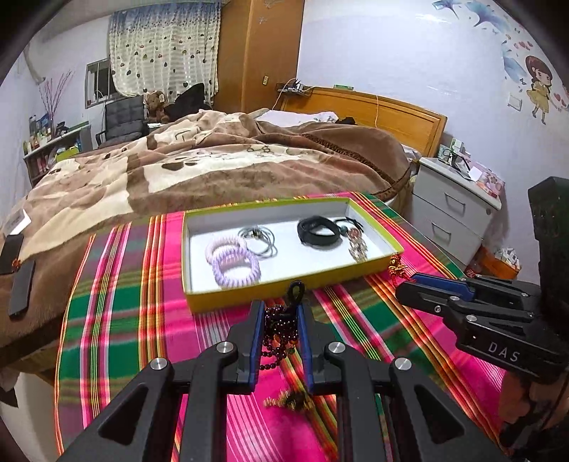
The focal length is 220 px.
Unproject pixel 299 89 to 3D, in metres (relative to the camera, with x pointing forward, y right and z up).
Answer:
(1.523, 0.149, 1.380)

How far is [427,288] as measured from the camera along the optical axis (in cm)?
12.7

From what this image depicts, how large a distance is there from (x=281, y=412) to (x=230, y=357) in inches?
4.45

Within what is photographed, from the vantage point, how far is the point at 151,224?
31.5 cm

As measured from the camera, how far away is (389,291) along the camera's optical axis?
25.4 cm

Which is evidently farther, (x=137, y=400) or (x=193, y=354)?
(x=193, y=354)

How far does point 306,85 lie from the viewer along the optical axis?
1586 mm

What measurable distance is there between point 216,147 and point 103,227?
2.145 feet

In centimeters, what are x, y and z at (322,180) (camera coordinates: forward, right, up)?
(64.0, 12.2, 20.8)

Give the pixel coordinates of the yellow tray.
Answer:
[249, 296]

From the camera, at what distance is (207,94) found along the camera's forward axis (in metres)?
1.913

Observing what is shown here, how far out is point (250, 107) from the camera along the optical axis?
64.95 inches

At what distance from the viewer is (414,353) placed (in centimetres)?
18.4

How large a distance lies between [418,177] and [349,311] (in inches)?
32.44

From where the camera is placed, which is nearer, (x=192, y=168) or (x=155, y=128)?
(x=192, y=168)

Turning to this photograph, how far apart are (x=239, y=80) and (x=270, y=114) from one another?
1.662 ft

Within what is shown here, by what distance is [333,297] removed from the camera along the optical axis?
0.240m

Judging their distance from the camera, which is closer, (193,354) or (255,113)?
(193,354)
